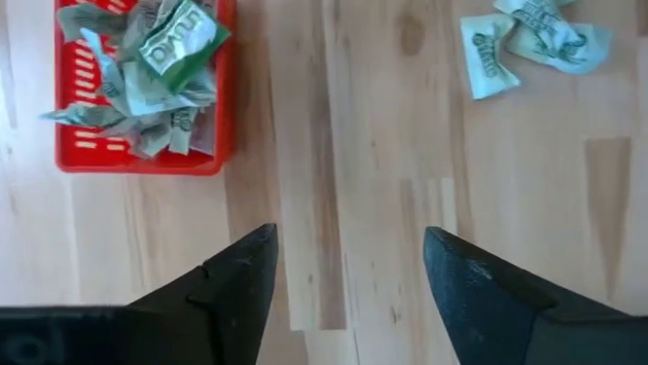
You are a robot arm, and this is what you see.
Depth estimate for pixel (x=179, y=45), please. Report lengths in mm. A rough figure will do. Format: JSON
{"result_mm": 204}
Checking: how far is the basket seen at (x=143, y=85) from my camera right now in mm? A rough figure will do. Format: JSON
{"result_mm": 214}
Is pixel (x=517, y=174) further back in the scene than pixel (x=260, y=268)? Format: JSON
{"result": true}
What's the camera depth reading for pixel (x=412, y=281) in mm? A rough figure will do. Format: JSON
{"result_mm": 251}
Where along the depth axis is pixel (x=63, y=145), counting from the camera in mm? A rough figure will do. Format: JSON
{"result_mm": 220}
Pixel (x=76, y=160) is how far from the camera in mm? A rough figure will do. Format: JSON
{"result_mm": 223}
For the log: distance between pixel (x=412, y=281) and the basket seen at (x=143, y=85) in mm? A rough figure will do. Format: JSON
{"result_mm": 232}
